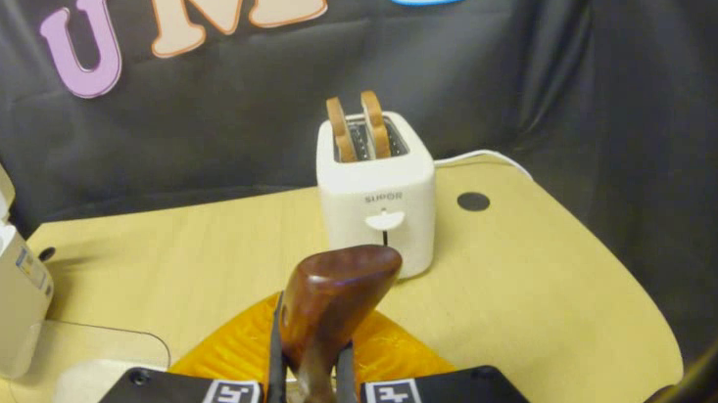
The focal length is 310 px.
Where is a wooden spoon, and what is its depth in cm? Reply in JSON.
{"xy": [328, 308], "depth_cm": 7.9}
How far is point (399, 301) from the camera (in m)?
0.323
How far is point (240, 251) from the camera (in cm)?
45.6
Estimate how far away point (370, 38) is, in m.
0.543
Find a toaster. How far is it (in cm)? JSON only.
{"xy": [377, 196], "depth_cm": 28.9}
